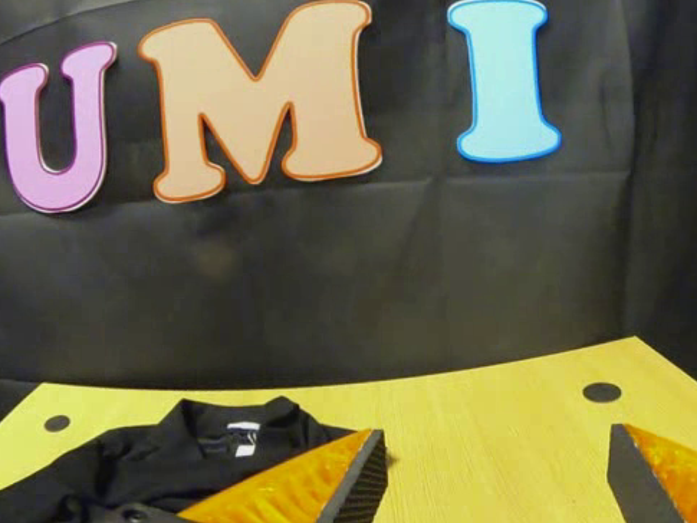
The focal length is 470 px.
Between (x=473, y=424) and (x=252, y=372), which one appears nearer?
(x=473, y=424)

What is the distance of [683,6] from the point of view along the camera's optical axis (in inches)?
23.03

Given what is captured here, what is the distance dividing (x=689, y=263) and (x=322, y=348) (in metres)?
0.651

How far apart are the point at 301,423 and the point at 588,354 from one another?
420 millimetres

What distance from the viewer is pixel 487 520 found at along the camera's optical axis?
0.333 meters

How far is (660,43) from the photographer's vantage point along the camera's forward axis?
59.5 centimetres

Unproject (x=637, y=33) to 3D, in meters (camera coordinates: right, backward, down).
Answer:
(0.442, -0.587, -0.438)

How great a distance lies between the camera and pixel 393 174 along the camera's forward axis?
0.659 meters

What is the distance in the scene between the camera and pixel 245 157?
0.656 meters

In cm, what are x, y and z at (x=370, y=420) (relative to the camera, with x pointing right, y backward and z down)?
(1.8, -54.9, 21.7)

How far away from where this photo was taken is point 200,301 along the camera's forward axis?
71.0 centimetres

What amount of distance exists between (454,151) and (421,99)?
98 mm

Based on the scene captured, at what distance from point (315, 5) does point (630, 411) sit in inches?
29.34

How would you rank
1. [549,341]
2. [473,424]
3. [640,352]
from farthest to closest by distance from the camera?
1. [549,341]
2. [640,352]
3. [473,424]

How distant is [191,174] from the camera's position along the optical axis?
0.666m

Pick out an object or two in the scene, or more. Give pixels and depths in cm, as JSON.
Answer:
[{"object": "bare table", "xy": [496, 520], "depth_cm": 33.0}, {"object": "garment", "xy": [180, 456], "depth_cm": 47.3}]

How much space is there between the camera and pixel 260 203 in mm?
674

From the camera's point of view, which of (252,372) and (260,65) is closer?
(260,65)
